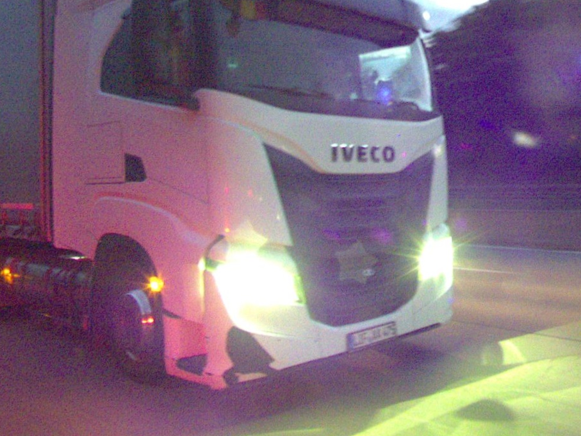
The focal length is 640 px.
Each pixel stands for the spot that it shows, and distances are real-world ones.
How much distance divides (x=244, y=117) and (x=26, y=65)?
84.3 inches

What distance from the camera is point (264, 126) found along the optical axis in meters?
6.78

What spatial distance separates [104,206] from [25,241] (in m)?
1.95

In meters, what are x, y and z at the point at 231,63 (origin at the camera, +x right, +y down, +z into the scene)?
(-0.70, -1.85, 7.96)

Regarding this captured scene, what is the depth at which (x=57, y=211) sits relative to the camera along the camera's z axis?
6.07 meters

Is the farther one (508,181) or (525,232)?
(508,181)

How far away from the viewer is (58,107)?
5923mm

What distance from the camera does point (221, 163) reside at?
6507mm

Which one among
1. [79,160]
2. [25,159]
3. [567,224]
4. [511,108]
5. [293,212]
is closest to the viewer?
[79,160]

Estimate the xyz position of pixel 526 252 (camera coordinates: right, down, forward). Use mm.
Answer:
(4982, 732, 13003)

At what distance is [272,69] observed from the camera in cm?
717

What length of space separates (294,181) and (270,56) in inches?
55.4

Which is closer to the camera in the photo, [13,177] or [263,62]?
[13,177]

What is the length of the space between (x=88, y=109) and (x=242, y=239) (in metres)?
2.09

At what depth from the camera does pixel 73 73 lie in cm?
598

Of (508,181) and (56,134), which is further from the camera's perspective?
(508,181)

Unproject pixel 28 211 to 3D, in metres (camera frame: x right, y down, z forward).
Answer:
(-2.41, -0.08, 6.56)

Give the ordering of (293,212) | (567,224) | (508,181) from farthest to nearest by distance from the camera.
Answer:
(508,181) > (567,224) > (293,212)

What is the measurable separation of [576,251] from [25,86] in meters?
10.7

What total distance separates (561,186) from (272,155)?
107 ft

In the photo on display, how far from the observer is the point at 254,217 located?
6.77 m

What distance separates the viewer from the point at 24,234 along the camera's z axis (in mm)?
6553

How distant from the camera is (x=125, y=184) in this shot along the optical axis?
19.7 feet
